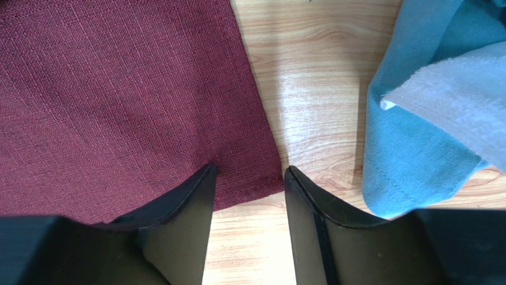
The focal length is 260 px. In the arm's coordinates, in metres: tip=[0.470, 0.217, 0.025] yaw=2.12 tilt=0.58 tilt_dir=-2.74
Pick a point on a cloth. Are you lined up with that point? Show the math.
Cloth: at (132, 107)
Where the gripper would land: (247, 167)
Error right in the picture ≈ -0.062 m
Error up in the picture ≈ 0.038 m
Picture right, in the arm's axes = (cos(yaw), sin(yaw)) = (cos(2.12), sin(2.12)) = (-0.522, 0.853)
Picture up, in the arm's axes = (-sin(yaw), cos(yaw)) = (-0.853, -0.522)
Move = error right × picture right + error up × picture up = -0.062 × (-0.522, 0.853) + 0.038 × (-0.853, -0.522) = (0.000, -0.073) m
Goal = tip + move = (0.470, 0.217) + (0.000, -0.073) = (0.470, 0.144) m
Distance to move = √(0.000² + (-0.073)²) = 0.073 m
Lined up (within 0.02 m)? 0.073 ≥ 0.02, so no
